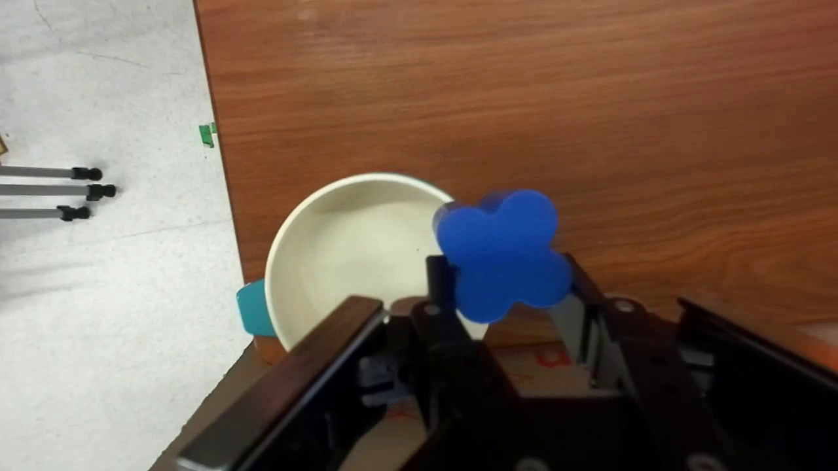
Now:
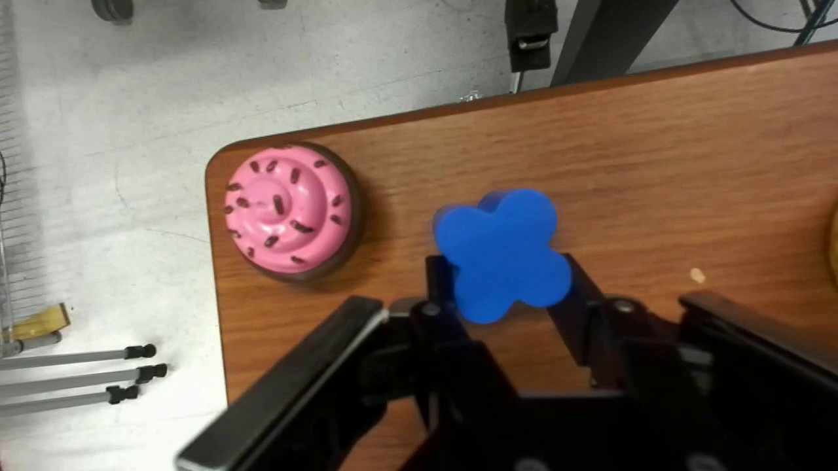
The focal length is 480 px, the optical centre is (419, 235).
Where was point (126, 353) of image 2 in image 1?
[71, 173]
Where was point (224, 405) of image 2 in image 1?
[176, 224]
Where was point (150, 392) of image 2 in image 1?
[101, 214]
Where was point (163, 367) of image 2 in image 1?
[112, 189]
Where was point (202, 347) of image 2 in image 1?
[149, 170]
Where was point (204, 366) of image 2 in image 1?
[153, 188]
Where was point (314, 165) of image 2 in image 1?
out of view
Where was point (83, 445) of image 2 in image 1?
[41, 264]
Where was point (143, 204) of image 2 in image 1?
[68, 24]
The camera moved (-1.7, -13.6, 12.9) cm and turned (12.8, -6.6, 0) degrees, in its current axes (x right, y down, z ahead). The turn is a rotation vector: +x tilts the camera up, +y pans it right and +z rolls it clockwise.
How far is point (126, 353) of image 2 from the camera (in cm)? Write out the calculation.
In image 1: (71, 173)
Lens distortion: small
Corrected for the turn = (71, 173) rotated by (-12.8, 6.6, 0) degrees = (150, 281)
Disparity in y = 281 - 353 = -72 px
Pixels from centre = 281 - 235 = 46 px
Depth = (focal length * move down - pixels from centre * move ahead) / disparity = (480 * (-13.6) - 46 * 12.9) / (-72) = (-6528 - 593.4) / (-72) = -7121.4 / (-72) = 98.9 cm
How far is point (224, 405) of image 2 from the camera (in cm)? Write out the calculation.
In image 1: (176, 224)
Lens distortion: small
Corrected for the turn = (176, 224) rotated by (-12.8, 6.6, 0) degrees = (238, 330)
Disparity in y = 330 - 405 = -75 px
Pixels from centre = 330 - 235 = 95 px
Depth = (focal length * move down - pixels from centre * move ahead) / disparity = (480 * (-13.6) - 95 * 12.9) / (-75) = (-6528 - 1225.5) / (-75) = -7753.5 / (-75) = 103.4 cm
